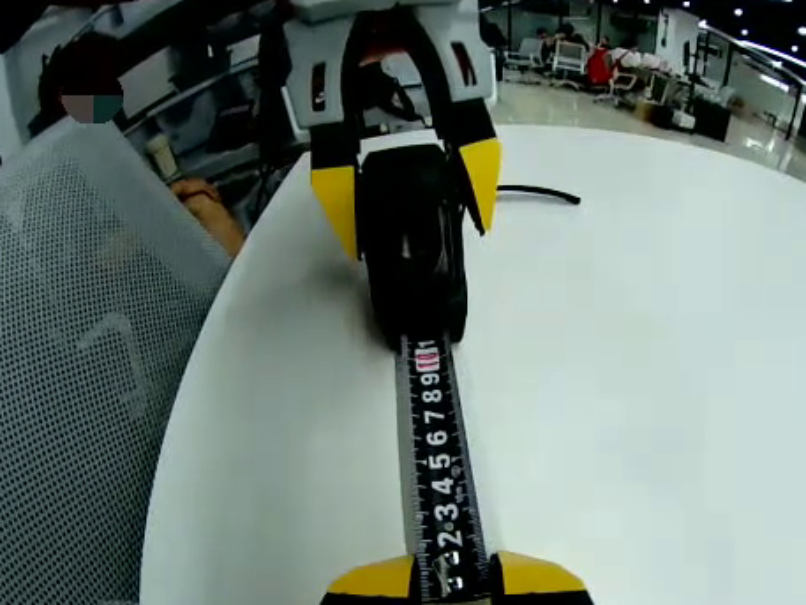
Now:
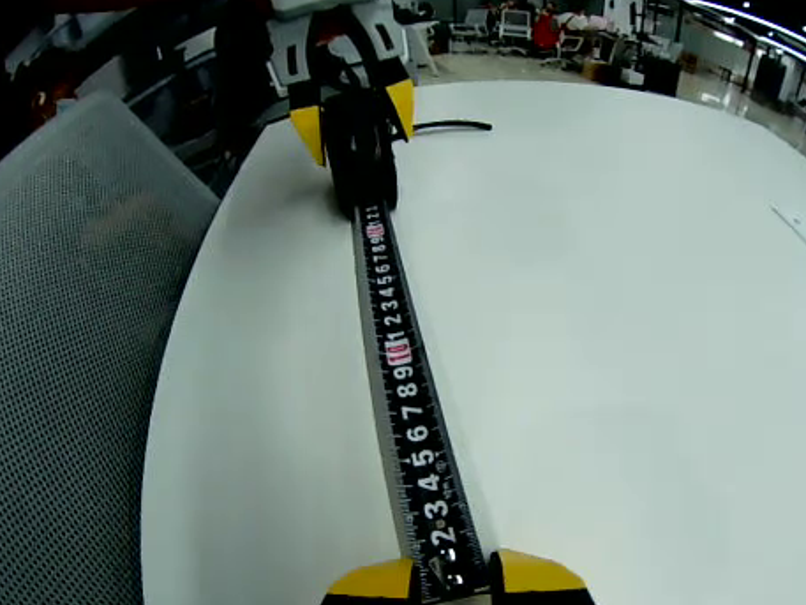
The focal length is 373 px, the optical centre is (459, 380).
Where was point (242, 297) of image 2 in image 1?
[242, 452]
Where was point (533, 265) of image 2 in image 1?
[647, 470]
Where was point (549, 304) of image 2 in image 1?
[662, 542]
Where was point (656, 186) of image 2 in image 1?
[771, 310]
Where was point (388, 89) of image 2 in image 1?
[463, 150]
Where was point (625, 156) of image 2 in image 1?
[732, 258]
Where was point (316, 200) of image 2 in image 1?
[349, 293]
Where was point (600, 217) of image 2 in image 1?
[722, 375]
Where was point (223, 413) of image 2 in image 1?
out of view
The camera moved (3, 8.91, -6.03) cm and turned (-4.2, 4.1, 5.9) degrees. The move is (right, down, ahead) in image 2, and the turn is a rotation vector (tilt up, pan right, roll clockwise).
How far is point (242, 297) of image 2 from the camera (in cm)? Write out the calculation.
In image 1: (242, 452)
Lens distortion: too large to triangulate
Depth by eye ≈ 21.1 cm
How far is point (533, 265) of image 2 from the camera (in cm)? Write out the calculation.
In image 1: (647, 470)
Lens distortion: too large to triangulate
Depth by eye ≈ 21.3 cm
